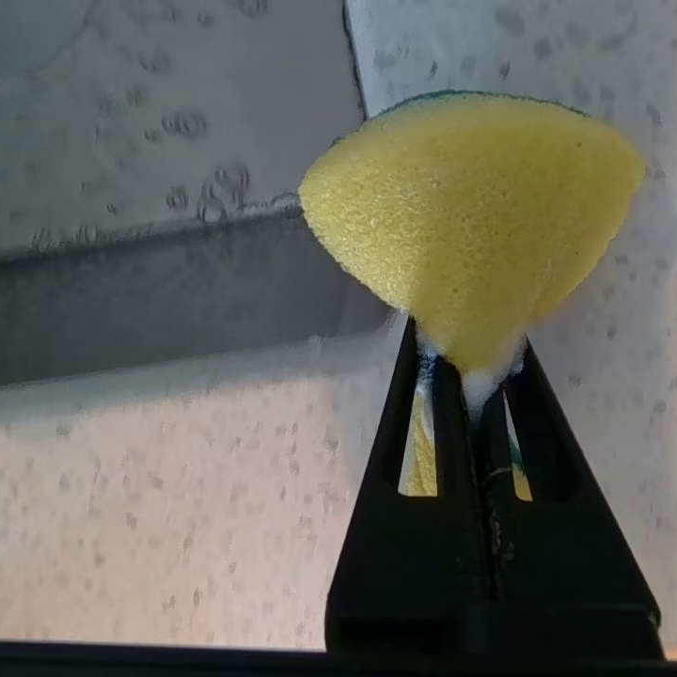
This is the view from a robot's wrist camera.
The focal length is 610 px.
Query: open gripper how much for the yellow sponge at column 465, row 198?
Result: 4.3 centimeters
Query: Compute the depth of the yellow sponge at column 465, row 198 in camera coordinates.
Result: 9.7 centimeters
